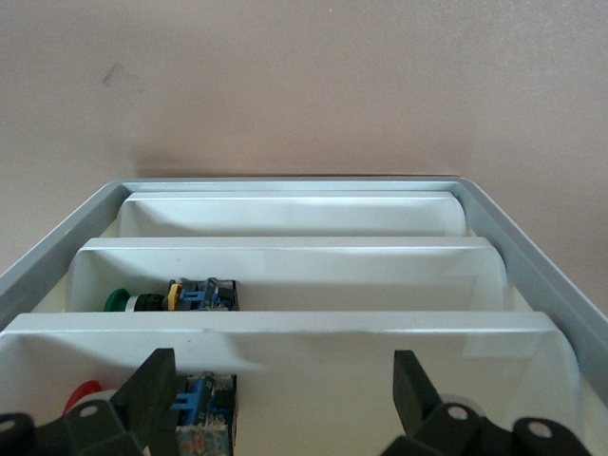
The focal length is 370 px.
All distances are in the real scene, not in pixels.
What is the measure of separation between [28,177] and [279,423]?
277mm

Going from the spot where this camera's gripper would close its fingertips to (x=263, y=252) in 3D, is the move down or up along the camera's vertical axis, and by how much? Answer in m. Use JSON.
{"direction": "up", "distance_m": 0.050}

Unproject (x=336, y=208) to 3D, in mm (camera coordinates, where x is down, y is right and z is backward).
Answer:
(-18, 23, -281)

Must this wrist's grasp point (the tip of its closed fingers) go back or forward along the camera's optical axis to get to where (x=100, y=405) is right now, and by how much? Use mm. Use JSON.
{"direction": "back", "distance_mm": 57}

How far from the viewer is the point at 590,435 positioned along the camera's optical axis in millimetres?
156

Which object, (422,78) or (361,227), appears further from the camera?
(361,227)

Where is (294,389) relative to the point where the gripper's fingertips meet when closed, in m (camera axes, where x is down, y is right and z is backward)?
(0.018, 0.004, -0.023)

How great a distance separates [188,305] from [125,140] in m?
0.147

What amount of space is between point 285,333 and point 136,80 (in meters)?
0.211

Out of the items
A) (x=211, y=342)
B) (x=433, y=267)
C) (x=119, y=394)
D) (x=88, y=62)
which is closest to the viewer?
(x=119, y=394)

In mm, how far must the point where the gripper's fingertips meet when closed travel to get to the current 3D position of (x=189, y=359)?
48

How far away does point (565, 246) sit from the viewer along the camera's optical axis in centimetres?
32.4

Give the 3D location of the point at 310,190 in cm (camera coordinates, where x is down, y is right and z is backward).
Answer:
(-3.2, 0.2, -28.2)

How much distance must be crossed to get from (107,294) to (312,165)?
6.70 inches

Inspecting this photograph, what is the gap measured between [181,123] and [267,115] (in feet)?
0.212

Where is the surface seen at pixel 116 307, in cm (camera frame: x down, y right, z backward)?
(4.6, -11.6, -22.3)

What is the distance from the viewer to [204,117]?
271mm

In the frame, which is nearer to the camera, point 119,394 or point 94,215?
point 119,394

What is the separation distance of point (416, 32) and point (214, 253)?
7.60 inches

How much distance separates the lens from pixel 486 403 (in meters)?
0.196

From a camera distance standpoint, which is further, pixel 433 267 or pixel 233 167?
pixel 233 167

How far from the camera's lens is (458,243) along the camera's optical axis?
0.735 ft

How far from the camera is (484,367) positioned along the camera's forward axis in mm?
178

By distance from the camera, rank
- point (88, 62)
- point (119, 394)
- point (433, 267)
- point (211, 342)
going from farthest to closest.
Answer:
point (88, 62)
point (433, 267)
point (211, 342)
point (119, 394)

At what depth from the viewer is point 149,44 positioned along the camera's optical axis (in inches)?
9.67

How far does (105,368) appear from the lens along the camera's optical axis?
0.585ft

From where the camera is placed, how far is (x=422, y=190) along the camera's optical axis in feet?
0.937
